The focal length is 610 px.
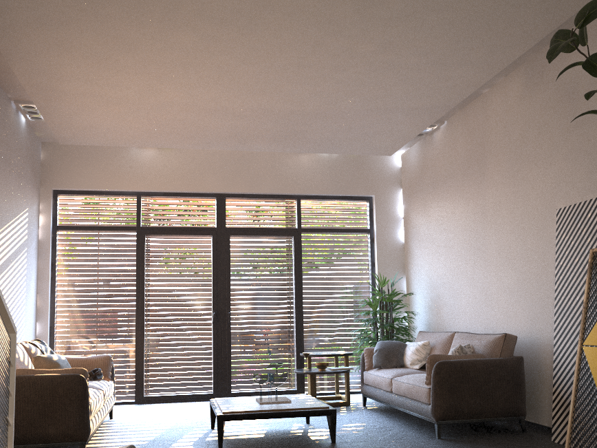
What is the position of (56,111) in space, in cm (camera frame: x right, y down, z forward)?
(-266, -124, 678)

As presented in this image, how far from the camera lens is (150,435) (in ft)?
19.0

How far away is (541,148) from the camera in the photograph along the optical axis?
5.75 meters

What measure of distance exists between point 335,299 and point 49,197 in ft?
13.9

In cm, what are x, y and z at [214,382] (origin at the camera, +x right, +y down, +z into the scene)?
(-116, 219, 833)

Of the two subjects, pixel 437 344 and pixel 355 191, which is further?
pixel 355 191

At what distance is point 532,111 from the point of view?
19.4 ft

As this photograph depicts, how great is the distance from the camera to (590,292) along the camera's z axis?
481 centimetres

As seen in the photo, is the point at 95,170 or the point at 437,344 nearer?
the point at 437,344

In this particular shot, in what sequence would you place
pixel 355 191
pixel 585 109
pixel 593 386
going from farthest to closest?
pixel 355 191 → pixel 585 109 → pixel 593 386

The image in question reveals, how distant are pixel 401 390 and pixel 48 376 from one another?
11.0 ft

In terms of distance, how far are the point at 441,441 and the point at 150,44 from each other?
422 centimetres

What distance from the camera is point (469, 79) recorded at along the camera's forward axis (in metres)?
6.14

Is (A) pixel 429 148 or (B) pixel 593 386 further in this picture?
(A) pixel 429 148

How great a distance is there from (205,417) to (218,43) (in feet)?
13.4

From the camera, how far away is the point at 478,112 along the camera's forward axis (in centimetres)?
697

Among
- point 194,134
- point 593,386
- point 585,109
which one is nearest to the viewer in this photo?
point 593,386

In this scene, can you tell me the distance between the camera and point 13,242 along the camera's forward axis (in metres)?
6.81

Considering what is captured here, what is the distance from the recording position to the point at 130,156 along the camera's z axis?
8504mm

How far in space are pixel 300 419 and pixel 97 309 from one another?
11.1 feet

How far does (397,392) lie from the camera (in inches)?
246

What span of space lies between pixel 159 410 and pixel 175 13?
483 centimetres

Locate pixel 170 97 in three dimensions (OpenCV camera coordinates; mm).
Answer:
(-1335, -1321, 6443)
